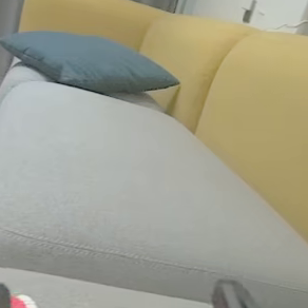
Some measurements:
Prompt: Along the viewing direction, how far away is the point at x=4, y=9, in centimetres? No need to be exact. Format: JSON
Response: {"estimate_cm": 360}

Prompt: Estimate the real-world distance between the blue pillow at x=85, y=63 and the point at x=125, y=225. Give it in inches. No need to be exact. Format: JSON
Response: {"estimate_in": 44}

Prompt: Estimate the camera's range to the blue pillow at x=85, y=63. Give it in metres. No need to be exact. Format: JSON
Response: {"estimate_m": 1.69}

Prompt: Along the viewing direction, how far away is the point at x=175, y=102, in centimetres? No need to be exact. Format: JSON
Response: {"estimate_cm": 194}

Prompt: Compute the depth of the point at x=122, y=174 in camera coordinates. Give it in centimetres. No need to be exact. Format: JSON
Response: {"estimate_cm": 82}

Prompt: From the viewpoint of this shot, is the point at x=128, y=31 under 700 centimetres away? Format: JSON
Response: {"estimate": true}

